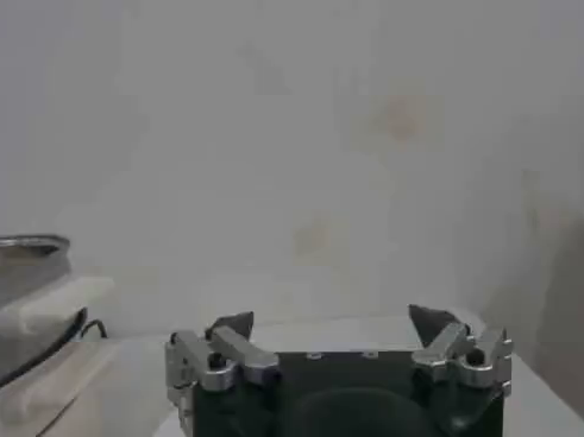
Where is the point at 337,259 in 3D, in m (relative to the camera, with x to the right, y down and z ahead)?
(0.076, 0.068, 0.638)

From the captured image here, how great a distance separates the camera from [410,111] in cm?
59.0

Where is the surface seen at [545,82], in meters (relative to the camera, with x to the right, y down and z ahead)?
(0.391, -0.210, 0.573)

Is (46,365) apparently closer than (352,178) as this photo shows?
Yes

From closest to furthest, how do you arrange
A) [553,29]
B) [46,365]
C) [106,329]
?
[46,365], [553,29], [106,329]

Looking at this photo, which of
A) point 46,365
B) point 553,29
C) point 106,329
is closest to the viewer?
point 46,365

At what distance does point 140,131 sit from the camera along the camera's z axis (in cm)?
60.9

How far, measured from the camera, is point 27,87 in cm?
60.3

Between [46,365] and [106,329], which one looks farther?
[106,329]

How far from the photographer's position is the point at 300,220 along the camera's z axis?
628mm

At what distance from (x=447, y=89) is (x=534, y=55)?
5.54 inches

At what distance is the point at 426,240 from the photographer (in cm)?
62.7

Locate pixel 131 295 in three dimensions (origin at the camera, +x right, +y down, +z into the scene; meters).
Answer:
(-0.268, 0.129, 0.662)

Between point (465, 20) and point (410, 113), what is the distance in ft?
0.506

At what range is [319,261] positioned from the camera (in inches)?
25.19

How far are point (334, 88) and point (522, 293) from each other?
0.467 meters

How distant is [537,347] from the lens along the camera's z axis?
2.141ft

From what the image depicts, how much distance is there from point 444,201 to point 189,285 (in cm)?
44.1

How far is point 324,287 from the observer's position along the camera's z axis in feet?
2.126

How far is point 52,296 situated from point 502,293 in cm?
64.2

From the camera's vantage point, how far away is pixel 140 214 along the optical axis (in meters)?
0.634

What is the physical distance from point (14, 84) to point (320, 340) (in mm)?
599
